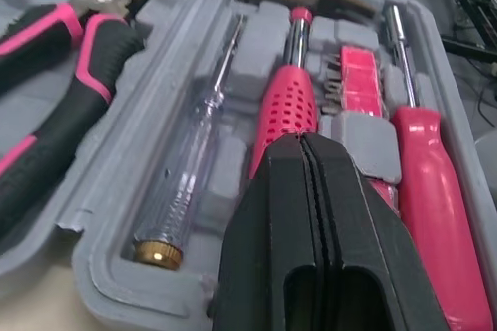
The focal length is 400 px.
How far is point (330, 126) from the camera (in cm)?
14.5
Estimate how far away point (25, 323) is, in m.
0.10
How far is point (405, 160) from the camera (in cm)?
13.8
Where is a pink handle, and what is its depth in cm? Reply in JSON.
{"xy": [288, 109], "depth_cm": 14.1}
